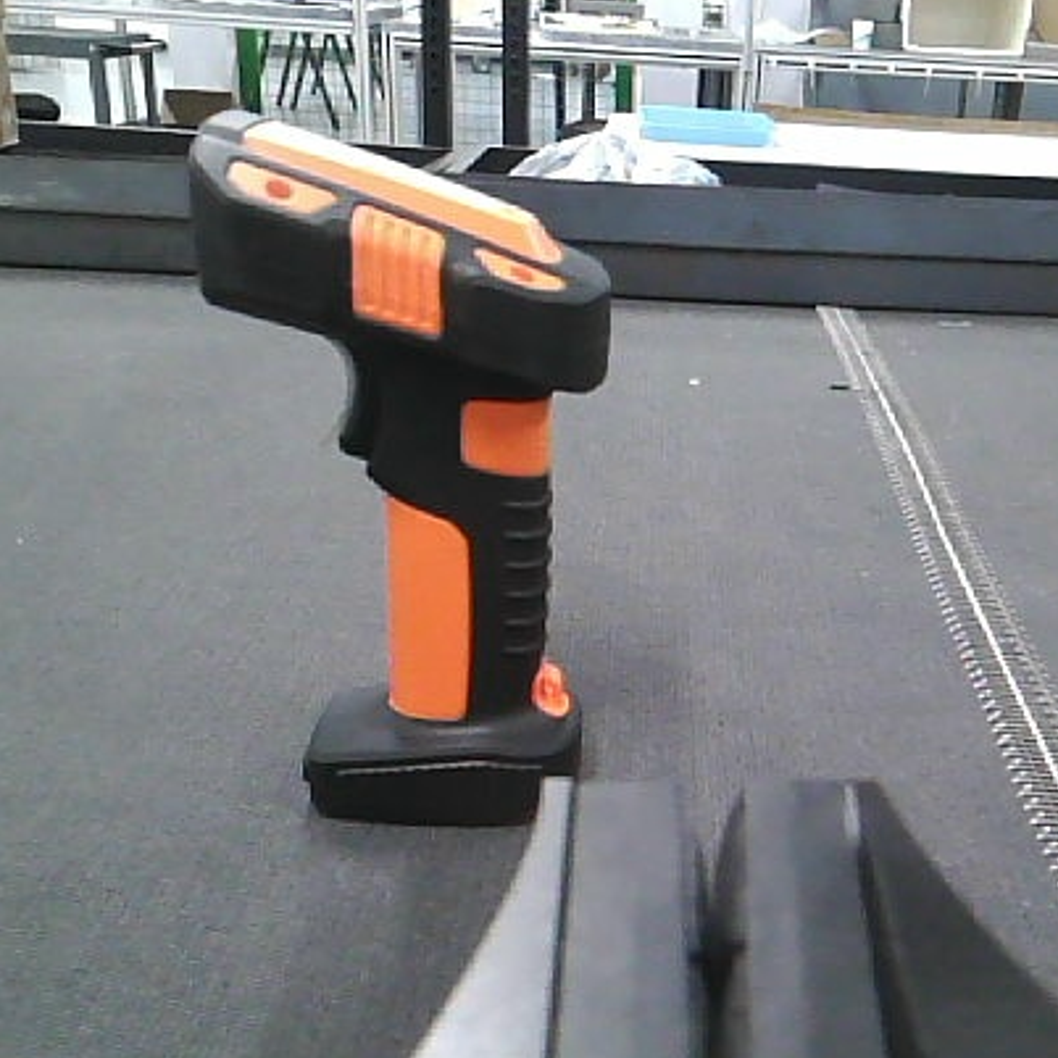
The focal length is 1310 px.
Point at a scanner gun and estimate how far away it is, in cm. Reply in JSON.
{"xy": [427, 461], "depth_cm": 33.1}
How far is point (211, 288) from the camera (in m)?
0.299
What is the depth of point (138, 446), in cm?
62.8
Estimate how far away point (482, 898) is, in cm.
33.4
